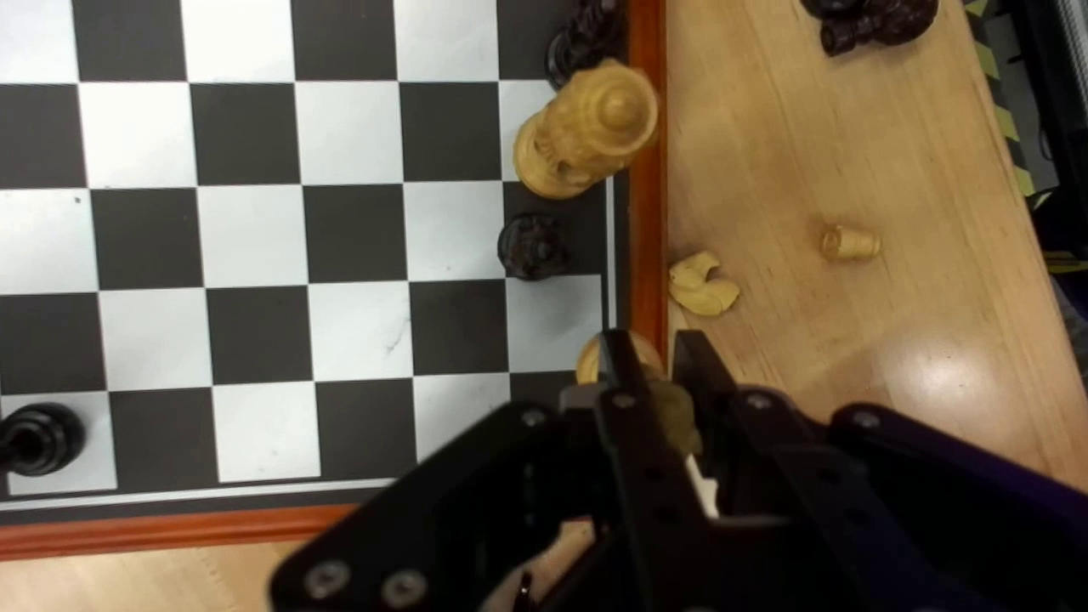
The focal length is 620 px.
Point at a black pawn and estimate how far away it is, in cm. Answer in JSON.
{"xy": [534, 256], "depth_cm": 20.3}
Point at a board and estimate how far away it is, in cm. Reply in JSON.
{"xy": [266, 311], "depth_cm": 25.0}
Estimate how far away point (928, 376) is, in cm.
30.4
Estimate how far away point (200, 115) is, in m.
0.24
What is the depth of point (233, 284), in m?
0.25
